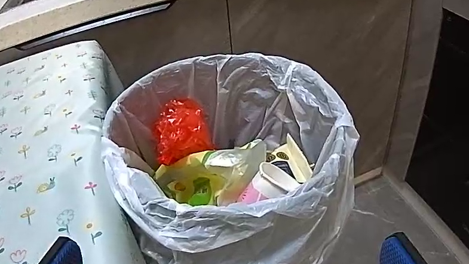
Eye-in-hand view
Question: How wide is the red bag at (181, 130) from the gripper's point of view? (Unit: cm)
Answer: 6.1 centimetres

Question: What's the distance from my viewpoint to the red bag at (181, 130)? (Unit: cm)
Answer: 41.3 centimetres

